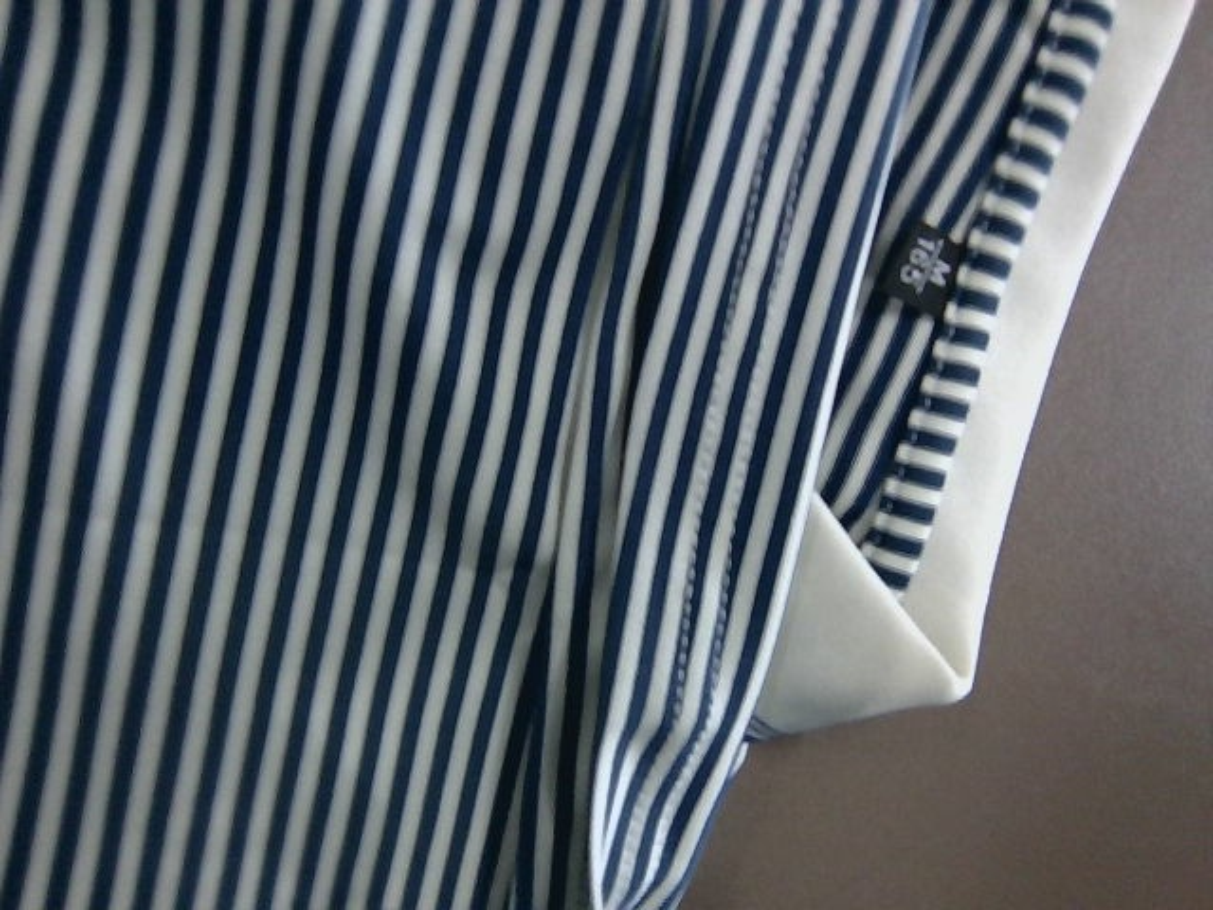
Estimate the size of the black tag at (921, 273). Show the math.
Real span ≈ 1.4 cm
Edges: (906, 304), (941, 234)
Span in the image = √((941 - 906)² + (304 - 234)²) = 78 px
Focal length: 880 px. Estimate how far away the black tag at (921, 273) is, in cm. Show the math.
Distance from the camera = focal length × real span / span in the image = 880 × 1.4 / 78 = 15.8 cm
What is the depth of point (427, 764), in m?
0.153
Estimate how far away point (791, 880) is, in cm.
18.2
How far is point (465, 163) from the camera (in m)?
0.136
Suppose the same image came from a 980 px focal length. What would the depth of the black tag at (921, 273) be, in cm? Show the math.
Distance from the camera = focal length × real span / span in the image = 980 × 1.4 / 78 = 17.6 cm
